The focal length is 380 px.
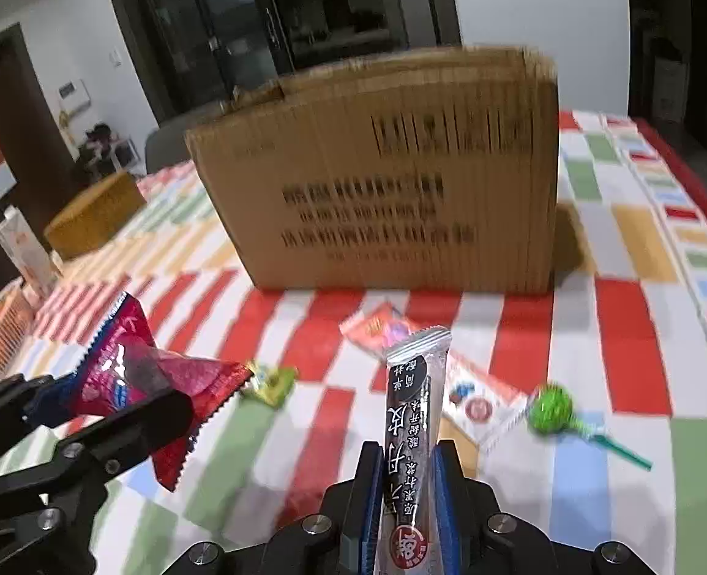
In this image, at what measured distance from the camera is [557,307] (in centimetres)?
22.7

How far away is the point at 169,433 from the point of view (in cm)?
11.3

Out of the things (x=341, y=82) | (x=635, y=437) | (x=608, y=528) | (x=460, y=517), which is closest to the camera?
(x=460, y=517)

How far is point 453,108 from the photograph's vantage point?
0.549ft

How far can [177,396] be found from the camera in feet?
0.383

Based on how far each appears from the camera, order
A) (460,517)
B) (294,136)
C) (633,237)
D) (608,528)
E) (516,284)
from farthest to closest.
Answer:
(633,237)
(516,284)
(294,136)
(608,528)
(460,517)

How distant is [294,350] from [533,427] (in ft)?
0.551

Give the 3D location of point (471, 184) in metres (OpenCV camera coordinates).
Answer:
(0.062, -0.058, 0.194)

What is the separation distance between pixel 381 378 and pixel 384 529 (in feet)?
0.428

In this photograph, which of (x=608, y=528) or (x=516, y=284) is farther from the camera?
(x=516, y=284)

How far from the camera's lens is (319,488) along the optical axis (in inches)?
7.19

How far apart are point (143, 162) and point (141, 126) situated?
0.233 meters

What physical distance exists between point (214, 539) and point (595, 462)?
0.713 ft

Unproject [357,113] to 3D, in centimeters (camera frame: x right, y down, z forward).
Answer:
(0.0, -9.3, 18.6)

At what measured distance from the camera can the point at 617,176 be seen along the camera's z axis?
33.5cm

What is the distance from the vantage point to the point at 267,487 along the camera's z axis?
0.191 metres

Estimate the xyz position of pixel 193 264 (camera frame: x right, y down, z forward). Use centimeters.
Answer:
(-18.6, -3.2, 41.4)

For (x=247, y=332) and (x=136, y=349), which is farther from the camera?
(x=247, y=332)

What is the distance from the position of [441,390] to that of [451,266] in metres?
0.135

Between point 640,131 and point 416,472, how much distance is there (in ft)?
2.012

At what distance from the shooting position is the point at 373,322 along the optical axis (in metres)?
0.251

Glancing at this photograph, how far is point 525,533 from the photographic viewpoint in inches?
2.48

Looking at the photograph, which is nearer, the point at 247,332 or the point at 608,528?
the point at 608,528
